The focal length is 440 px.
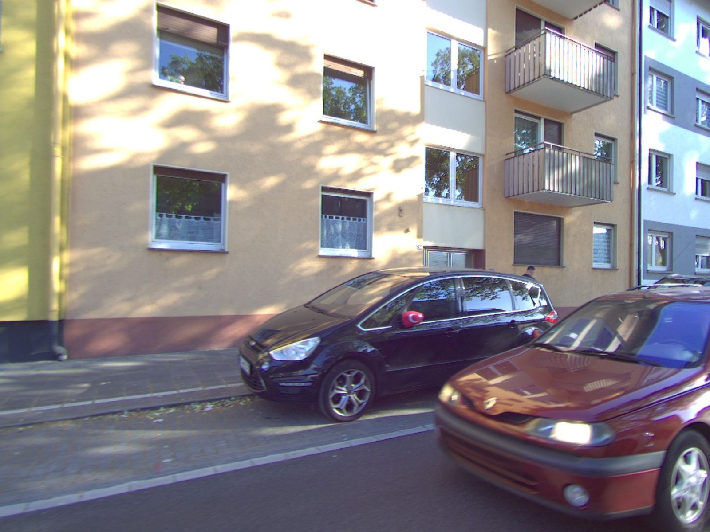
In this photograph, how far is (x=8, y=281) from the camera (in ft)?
22.9

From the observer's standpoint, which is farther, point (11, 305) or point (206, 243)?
point (206, 243)

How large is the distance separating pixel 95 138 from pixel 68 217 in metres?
1.34

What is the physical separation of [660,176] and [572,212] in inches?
237

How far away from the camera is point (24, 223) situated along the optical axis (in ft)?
23.1

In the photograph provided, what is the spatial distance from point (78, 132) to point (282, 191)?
348 centimetres

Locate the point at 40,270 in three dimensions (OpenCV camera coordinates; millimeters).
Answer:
(-4889, 73, 7144)

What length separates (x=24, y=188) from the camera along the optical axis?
7.07 meters

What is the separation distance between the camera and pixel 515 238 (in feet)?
40.0

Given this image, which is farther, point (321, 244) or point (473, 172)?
point (473, 172)

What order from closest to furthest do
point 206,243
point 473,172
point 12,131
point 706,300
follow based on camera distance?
point 706,300 < point 12,131 < point 206,243 < point 473,172

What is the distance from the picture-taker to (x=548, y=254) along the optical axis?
12.9 m

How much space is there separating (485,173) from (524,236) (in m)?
2.24

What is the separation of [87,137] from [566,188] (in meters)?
10.6

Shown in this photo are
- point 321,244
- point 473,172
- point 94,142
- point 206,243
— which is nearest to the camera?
point 94,142

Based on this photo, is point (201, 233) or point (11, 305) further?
point (201, 233)

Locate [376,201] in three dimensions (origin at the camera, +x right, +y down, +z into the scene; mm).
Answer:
(510, -1437, 10042)

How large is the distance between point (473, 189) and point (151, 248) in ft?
26.5

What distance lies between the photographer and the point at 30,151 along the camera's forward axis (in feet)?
23.4

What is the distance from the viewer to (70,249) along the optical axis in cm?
743

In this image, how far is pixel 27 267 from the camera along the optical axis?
709 cm

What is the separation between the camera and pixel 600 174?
1170cm

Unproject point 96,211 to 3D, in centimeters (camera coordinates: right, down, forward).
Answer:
(-430, -87, 761)
